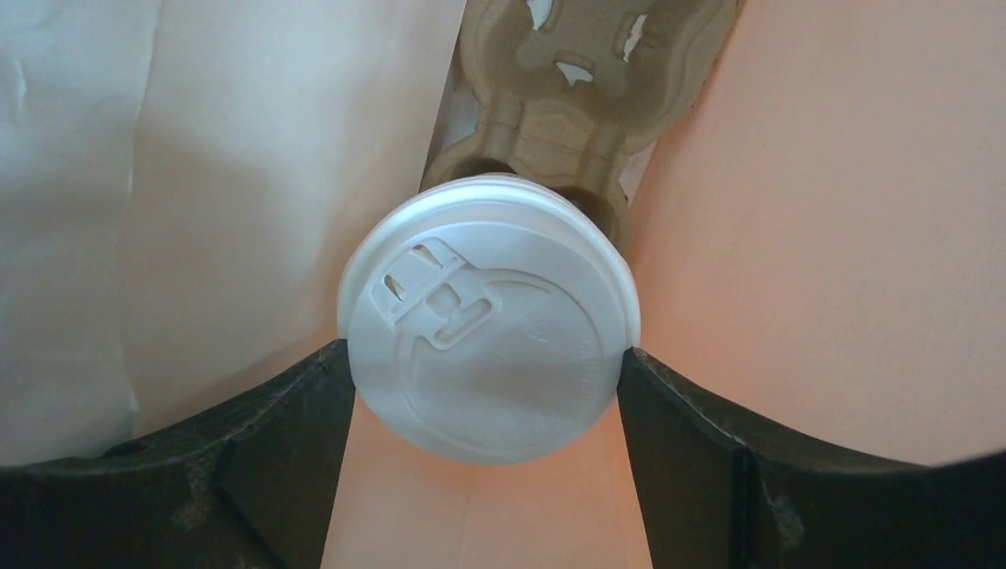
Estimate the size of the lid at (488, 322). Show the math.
Physical size ≈ 8.1 cm
Opposite edges: (385, 219), (591, 425)
Size in pixels = √((591 - 385)² + (425 - 219)²) = 291 px
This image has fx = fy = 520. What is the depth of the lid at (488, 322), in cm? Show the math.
Depth = focal length · physical size / size in pixels = 520 · 8.1 / 291 = 14.5 cm
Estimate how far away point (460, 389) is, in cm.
14.3
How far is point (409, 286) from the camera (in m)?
0.134
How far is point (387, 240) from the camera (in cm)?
13.2
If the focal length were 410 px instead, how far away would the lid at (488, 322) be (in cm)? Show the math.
Depth = focal length · physical size / size in pixels = 410 · 8.1 / 291 = 11.4 cm
